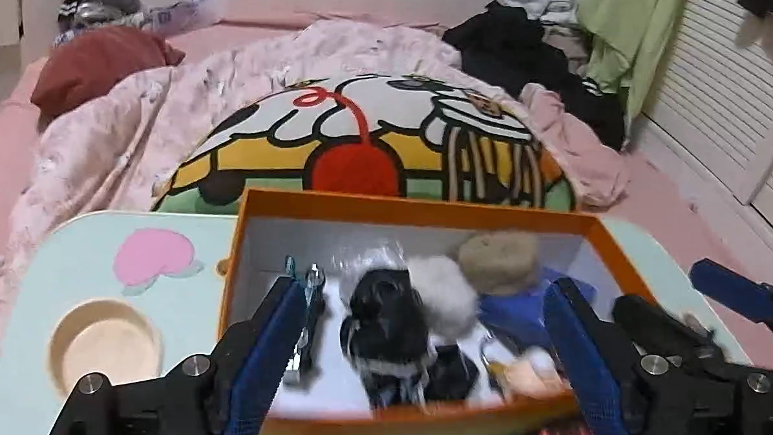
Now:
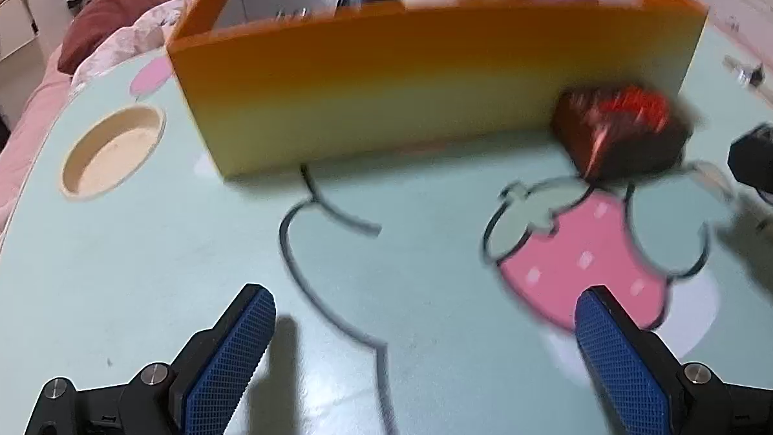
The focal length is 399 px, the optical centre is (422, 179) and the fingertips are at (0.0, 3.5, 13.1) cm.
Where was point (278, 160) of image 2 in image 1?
out of view
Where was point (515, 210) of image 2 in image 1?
out of view
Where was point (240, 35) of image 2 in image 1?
[287, 418]
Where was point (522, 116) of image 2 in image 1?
[503, 434]
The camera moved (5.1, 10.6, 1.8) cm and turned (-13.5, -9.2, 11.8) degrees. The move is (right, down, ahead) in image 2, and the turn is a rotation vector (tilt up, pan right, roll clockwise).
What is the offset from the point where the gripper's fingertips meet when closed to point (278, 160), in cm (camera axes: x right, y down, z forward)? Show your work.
Match in image 1: out of view, so can't triangulate
Depth ≈ 16.1 cm
Right of the camera ≈ -6.1 cm
Down from the camera ≈ -0.8 cm
Offset = (right, down, depth) - fingertips = (-6.1, -0.8, 16.1) - (0.0, 3.5, 13.1) = (-6.1, -4.3, 3.0) cm
Is that point where the fingertips would close? no
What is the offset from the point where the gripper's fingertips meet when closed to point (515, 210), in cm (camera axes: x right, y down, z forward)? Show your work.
Match in image 1: out of view, so can't triangulate
Depth ≈ 15.0 cm
Right of the camera = (x - centre x) * depth / focal length = (515 - 422) * 15.0 / 399 = 3.5 cm
Down from the camera = (y - centre y) * depth / focal length = (210 - 179) * 15.0 / 399 = 1.2 cm
Offset = (right, down, depth) - fingertips = (3.5, 1.2, 15.0) - (0.0, 3.5, 13.1) = (3.5, -2.3, 1.9) cm
Is that point where the fingertips would close? no
